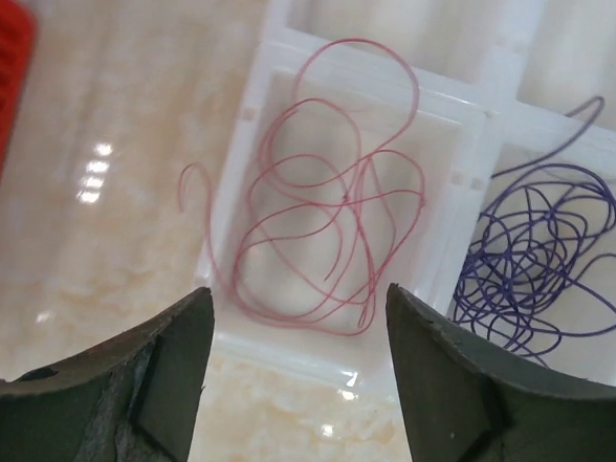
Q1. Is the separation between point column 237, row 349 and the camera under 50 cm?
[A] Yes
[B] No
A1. [A] Yes

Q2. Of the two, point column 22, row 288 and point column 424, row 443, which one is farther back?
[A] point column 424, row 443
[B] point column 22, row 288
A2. [B] point column 22, row 288

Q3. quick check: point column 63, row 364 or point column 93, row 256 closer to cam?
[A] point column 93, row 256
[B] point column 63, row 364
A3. [B] point column 63, row 364

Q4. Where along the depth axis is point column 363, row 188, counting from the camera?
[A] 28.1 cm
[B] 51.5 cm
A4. [A] 28.1 cm

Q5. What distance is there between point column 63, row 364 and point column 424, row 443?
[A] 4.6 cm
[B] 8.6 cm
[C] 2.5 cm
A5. [B] 8.6 cm

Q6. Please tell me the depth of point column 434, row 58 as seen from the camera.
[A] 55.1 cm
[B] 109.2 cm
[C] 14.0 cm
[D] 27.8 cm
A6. [D] 27.8 cm

